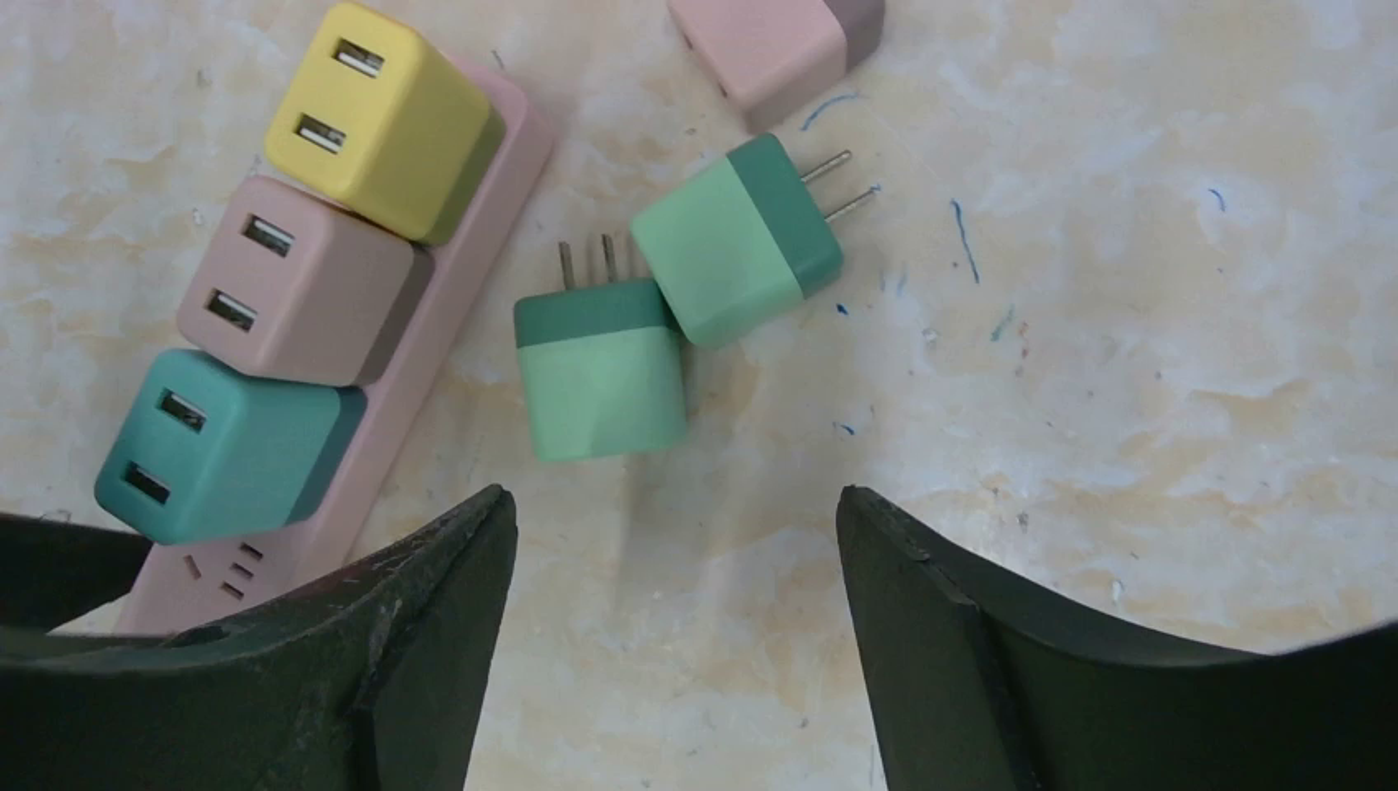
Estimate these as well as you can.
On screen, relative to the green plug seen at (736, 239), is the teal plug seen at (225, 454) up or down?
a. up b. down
b
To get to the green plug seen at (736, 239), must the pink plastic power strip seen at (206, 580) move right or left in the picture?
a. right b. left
a
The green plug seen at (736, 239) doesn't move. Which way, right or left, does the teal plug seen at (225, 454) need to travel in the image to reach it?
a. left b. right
b
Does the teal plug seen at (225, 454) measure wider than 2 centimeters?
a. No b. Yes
b
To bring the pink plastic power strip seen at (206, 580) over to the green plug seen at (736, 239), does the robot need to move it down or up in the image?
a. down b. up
b
